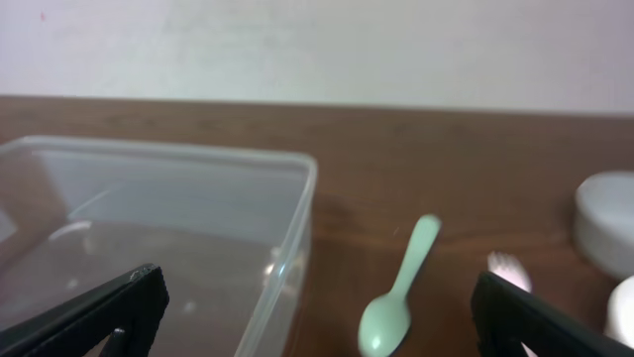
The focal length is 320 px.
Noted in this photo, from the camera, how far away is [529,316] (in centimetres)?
7.0

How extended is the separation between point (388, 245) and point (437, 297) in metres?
0.066

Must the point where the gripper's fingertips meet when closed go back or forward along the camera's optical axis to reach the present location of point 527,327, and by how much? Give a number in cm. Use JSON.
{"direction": "back", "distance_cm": 2.4}

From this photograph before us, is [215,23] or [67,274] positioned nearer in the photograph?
[67,274]

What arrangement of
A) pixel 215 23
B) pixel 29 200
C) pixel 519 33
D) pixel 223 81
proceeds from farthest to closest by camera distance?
pixel 223 81
pixel 215 23
pixel 519 33
pixel 29 200

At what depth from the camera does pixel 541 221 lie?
1.071 ft

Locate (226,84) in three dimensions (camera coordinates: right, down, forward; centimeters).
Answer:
(-16.6, -17.4, 60.7)

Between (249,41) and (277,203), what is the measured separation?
36.9cm

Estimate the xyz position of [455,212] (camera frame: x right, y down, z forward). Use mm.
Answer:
(151, 38, 344)

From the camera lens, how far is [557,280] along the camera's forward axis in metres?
0.270

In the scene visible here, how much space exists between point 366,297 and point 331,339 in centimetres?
4.6

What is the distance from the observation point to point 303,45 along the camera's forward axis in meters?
0.534

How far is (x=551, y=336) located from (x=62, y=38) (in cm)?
84.6

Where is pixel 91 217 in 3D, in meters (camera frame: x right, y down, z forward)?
(-0.253, 0.046, 0.363)

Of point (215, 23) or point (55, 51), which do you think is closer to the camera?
point (215, 23)

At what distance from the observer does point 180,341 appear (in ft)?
0.790

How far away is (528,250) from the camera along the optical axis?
0.976ft

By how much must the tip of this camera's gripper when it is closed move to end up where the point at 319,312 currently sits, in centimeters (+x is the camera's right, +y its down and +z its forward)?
(0.4, 7.4, 16.2)

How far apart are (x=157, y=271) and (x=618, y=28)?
623mm

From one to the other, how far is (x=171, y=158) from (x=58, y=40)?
56.6 cm

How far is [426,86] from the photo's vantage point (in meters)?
0.531

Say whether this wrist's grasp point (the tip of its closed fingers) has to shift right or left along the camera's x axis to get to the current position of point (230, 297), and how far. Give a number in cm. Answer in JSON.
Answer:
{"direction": "left", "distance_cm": 7.0}

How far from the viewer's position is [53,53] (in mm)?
656

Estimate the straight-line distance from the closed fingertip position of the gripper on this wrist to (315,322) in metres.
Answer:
0.174

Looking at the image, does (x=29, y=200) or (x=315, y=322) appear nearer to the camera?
(x=315, y=322)

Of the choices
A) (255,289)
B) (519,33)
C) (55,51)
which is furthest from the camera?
(55,51)

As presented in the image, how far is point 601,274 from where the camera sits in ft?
0.893
